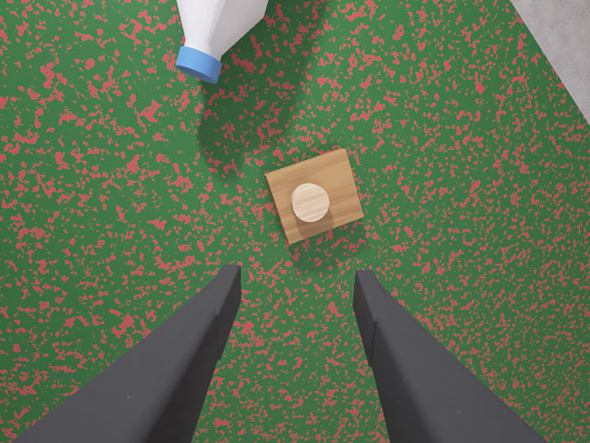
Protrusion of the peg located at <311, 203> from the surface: 0.4 inches
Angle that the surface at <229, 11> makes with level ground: 40°
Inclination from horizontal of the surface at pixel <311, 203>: 0°
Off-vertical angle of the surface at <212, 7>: 60°
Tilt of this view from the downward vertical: 17°
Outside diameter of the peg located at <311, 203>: 1.3 inches
